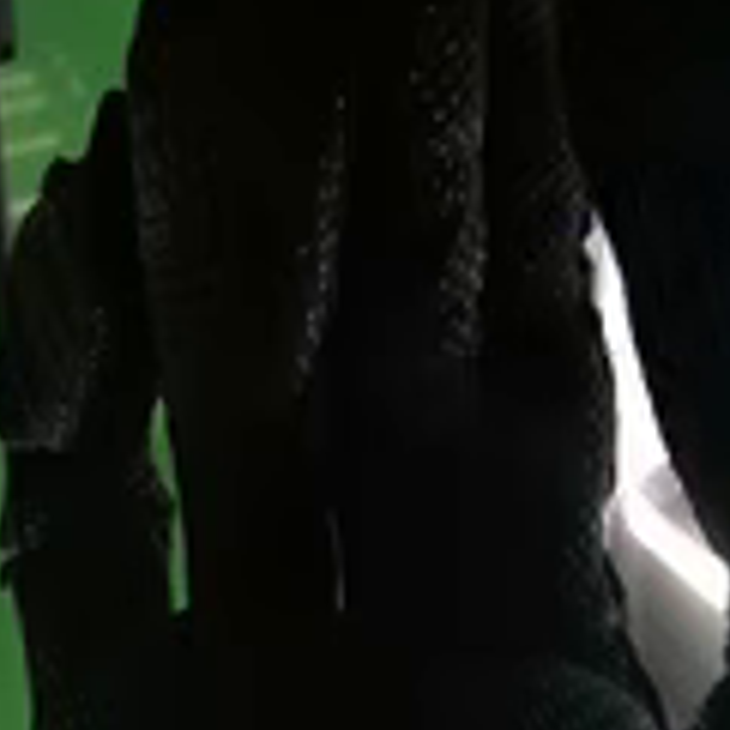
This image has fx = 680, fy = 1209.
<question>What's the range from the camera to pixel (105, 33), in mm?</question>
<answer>1089</answer>
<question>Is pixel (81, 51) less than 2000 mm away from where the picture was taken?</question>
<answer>yes</answer>
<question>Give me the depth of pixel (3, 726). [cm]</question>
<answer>125.9</answer>
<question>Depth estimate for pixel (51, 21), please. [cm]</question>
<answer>104.5</answer>
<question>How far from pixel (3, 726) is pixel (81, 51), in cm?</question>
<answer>72.5</answer>
